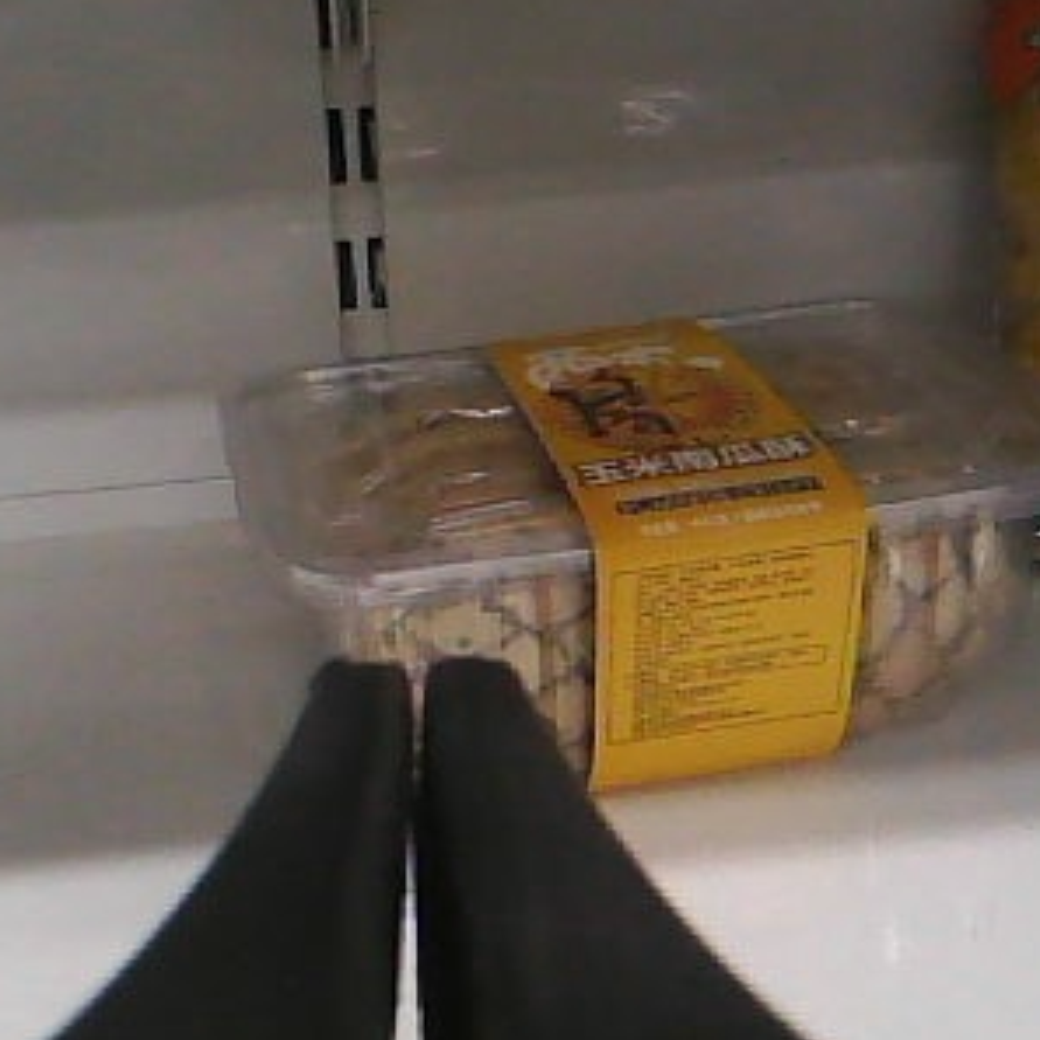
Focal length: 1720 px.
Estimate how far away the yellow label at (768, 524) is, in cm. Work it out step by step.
True size ~ 7.2 cm
Endpoints: (594, 565), (863, 503)
Size in pixels = sqrt((863 - 594)**2 + (565 - 503)**2) = 276 px
Depth = focal length * true size / size in pixels = 1720 * 7.2 / 276 = 44.9 cm
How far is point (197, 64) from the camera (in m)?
0.61
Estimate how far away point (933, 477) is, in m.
0.46
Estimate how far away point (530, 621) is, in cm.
46.2
